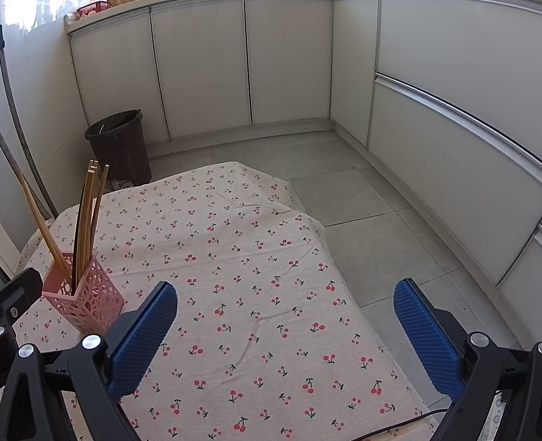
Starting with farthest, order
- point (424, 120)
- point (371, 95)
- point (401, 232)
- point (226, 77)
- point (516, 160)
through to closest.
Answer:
1. point (226, 77)
2. point (371, 95)
3. point (401, 232)
4. point (424, 120)
5. point (516, 160)

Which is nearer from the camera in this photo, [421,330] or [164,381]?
[421,330]

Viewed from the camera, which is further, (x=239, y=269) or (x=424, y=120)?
(x=424, y=120)

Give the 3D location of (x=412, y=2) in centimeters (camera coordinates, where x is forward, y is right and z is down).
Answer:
(50.9, 39.6, -62.0)

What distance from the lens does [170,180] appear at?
0.58 m

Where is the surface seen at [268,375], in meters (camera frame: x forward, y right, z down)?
(0.273, -0.005, 0.175)

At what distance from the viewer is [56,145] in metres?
0.77

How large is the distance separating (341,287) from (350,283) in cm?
33.3

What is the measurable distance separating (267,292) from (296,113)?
3.644ft

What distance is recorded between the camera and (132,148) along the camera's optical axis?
3.092 ft

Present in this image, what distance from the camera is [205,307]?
0.35 meters

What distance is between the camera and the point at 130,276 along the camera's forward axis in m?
0.39

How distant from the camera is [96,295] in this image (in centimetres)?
28.5

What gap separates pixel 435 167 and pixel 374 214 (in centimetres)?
26.6

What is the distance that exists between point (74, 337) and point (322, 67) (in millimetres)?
1335

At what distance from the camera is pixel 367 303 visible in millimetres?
618

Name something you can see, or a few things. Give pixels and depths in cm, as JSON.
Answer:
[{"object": "holder", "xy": [85, 292], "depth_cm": 26.1}]

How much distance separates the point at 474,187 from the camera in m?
0.53
